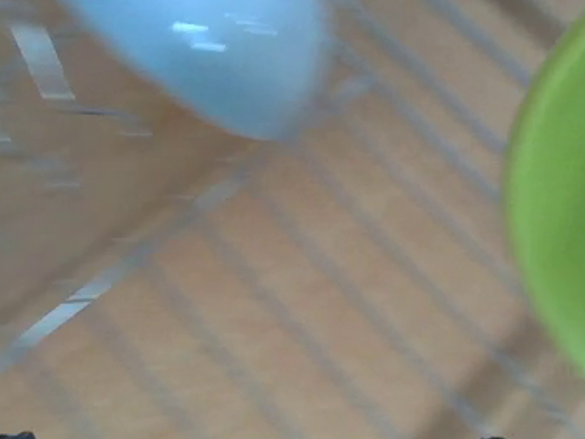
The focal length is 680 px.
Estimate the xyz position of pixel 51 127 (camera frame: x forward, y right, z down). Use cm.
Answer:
(32.6, -11.8, -4.5)

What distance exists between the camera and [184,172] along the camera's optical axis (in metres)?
0.33

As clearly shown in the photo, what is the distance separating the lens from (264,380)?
299 millimetres

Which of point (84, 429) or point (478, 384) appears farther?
point (478, 384)

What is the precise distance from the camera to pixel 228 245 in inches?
12.63

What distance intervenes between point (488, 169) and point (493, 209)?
0.02 m

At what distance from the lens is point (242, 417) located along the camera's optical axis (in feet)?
0.95

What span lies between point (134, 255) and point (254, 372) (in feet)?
0.25

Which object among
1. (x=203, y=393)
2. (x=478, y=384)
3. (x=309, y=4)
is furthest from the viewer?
(x=478, y=384)

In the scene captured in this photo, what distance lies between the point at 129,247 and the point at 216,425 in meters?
0.09

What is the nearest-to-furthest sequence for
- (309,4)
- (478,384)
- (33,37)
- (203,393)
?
(309,4) → (203,393) → (478,384) → (33,37)

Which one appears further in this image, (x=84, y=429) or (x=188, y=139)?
(x=188, y=139)

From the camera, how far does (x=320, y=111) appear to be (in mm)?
360

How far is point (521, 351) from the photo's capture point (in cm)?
32.9

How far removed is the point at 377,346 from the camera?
1.036ft

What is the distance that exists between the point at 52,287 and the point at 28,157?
0.220 feet

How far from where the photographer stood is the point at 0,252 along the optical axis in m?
0.30

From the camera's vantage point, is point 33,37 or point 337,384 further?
point 33,37

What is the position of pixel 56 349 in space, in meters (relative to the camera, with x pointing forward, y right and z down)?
(0.286, -0.102, 0.056)

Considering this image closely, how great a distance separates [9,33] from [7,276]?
13.1cm

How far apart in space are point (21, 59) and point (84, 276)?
0.396 ft

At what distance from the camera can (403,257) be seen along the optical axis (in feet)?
1.10

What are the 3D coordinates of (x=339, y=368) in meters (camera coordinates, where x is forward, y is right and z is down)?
(0.308, 0.021, 0.068)
